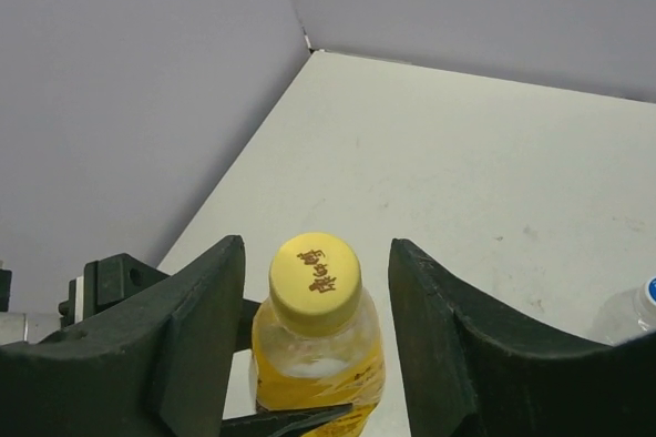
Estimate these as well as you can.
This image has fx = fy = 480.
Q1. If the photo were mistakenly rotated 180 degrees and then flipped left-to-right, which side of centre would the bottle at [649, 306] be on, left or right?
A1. right

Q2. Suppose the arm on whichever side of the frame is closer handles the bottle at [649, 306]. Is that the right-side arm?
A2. yes

